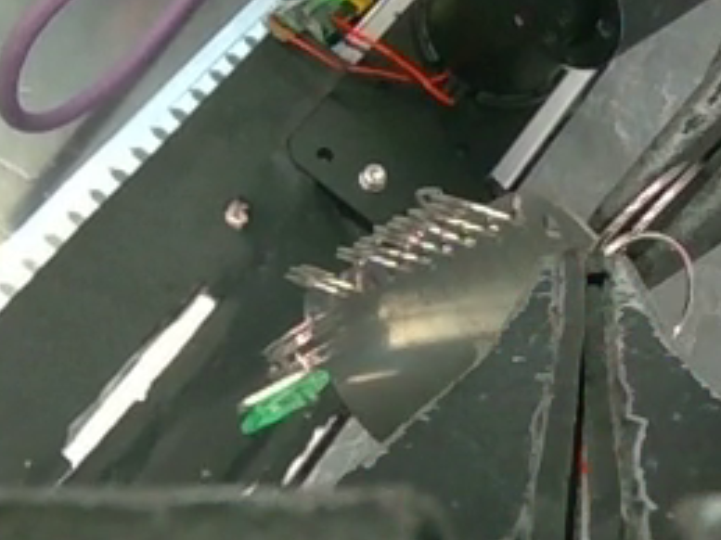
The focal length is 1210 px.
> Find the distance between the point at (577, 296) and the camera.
Roughly 0.13 m.
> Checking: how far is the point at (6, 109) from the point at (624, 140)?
Roughly 0.26 m.
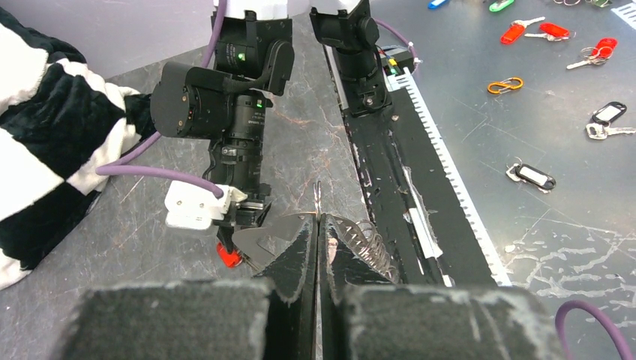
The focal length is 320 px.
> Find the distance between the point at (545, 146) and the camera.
Roughly 0.43 m.
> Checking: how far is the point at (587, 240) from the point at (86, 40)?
Roughly 1.02 m.
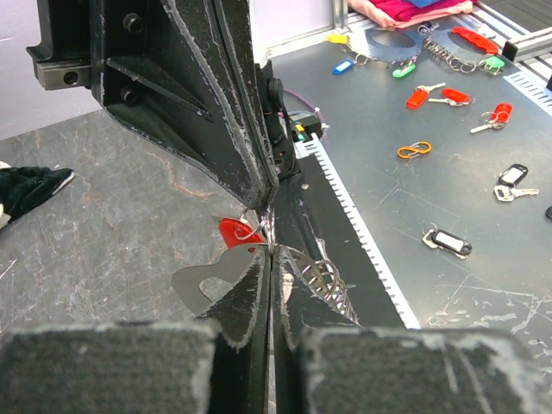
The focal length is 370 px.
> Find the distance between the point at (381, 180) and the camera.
Roughly 0.53 m.
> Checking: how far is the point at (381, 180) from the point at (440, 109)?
Roughly 0.18 m.
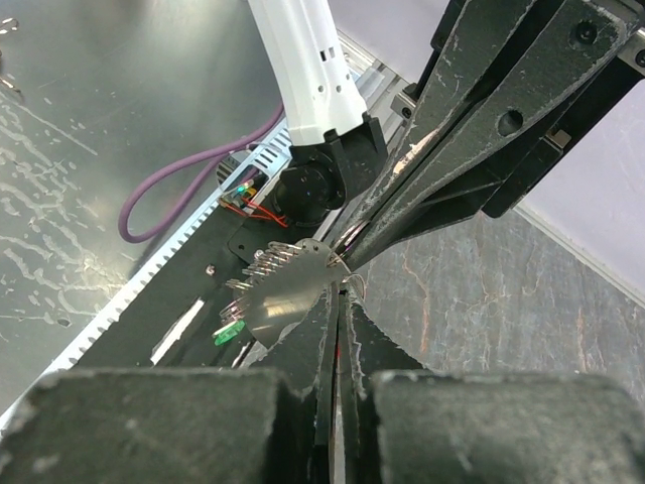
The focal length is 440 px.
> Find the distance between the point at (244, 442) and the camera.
Roughly 0.03 m.
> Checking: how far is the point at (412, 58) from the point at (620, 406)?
Roughly 0.69 m.
